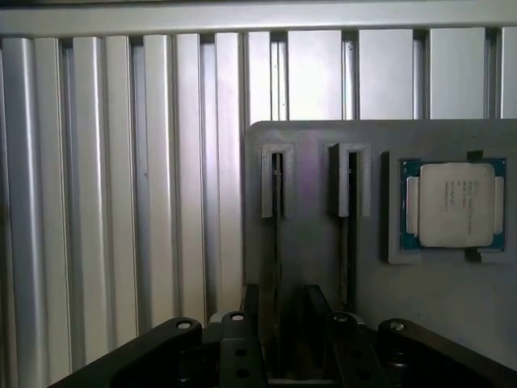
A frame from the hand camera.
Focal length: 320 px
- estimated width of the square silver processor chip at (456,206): 3.8 cm.
